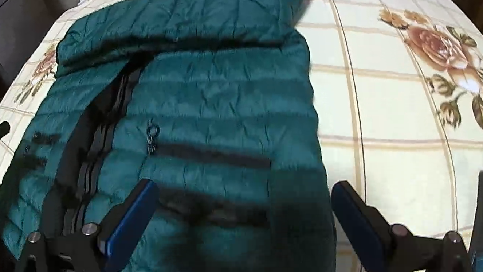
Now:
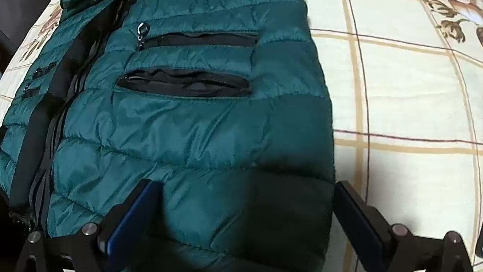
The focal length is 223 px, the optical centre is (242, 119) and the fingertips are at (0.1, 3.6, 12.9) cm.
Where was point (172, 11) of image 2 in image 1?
[181, 109]
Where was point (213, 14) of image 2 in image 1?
[225, 123]
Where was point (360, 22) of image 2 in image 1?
[365, 122]
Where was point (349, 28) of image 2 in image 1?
[355, 132]
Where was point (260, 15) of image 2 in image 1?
[274, 133]
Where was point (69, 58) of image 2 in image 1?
[76, 145]
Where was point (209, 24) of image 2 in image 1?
[222, 138]
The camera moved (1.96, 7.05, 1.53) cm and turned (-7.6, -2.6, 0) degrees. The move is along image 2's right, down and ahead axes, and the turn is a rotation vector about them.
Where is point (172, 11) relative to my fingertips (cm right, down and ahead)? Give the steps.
Same point in image 1: (181, 109)
Lens distortion: too large to triangulate
Depth by eye ≈ 19.7 cm
Right of the camera ≈ -7.0 cm
Down from the camera ≈ -10.8 cm
From the fingertips = (right, down, depth) − fingertips = (-7.0, -10.8, 19.7) − (0.1, 3.6, 12.9) = (-7.1, -14.4, 6.8) cm
Would closing now pinch that exact spot? no
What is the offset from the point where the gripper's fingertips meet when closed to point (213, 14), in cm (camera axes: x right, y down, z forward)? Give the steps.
Same point in image 1: (225, 123)
Lens distortion: too large to triangulate
Depth by eye ≈ 18.0 cm
Right of the camera ≈ -2.6 cm
Down from the camera ≈ -9.2 cm
From the fingertips = (right, down, depth) − fingertips = (-2.6, -9.2, 18.0) − (0.1, 3.6, 12.9) = (-2.7, -12.8, 5.1) cm
Would closing now pinch that exact spot? no
